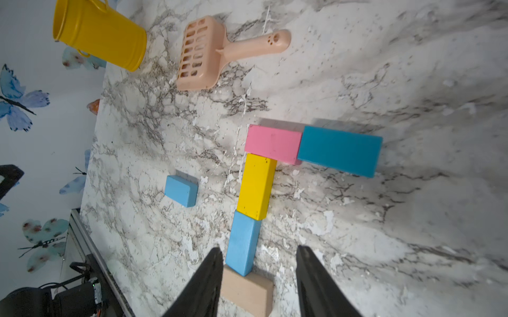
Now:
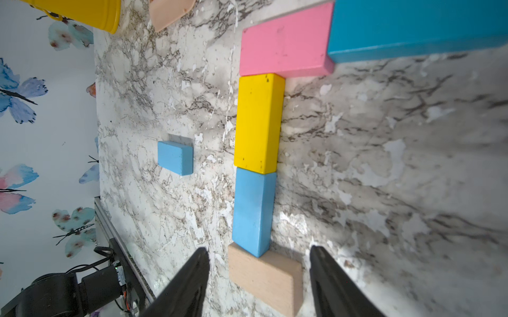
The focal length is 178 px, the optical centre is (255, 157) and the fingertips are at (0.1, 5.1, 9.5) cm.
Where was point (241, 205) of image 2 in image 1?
[235, 237]
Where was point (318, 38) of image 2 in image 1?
[293, 148]
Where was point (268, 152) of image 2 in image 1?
[262, 206]
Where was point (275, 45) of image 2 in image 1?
[269, 142]
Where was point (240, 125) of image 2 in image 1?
[244, 183]
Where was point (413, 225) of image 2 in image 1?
[335, 260]
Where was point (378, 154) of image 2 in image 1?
[320, 216]
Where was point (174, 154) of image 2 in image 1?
[182, 190]
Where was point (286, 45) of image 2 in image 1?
[275, 144]
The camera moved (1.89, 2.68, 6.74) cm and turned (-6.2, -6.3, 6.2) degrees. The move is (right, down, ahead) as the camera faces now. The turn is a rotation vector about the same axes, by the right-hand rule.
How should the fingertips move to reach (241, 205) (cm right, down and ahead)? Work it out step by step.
In image 1: (235, 237)
Lens distortion: small
With the camera's turn undone = (235, 237) rotated by (6.2, 6.3, -6.2) degrees = (262, 215)
Disparity in x = 262 - 241 = 21 px
Pixels from centre = 262 - 255 = 7 px
Depth = (focal length × move right - pixels from centre × move ahead) / disparity = (178 × 1.89 - 7 × 6.74) / 21 = (336.42 - 47.18) / 21 = 289.24 / 21 = 13.8 cm
Right of the camera ≈ -1.1 cm
Down from the camera ≈ 3.5 cm
From the fingertips = (right, down, depth) - fingertips = (-1.1, 3.5, 13.8) - (0.1, 5.1, 9.5) = (-1.2, -1.6, 4.3) cm
Is that point where the fingertips would close? no
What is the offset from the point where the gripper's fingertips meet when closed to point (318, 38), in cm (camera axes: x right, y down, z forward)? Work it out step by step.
In image 1: (293, 148)
Lens distortion: small, but non-square pixels can throw off triangulation
Depth ≈ 9.1 cm
Right of the camera ≈ 3.2 cm
Down from the camera ≈ -5.7 cm
From the fingertips = (right, down, depth) - fingertips = (3.2, -5.7, 9.1) - (0.1, 5.1, 9.5) = (3.1, -10.8, -0.4) cm
Is that point where the fingertips would close? no
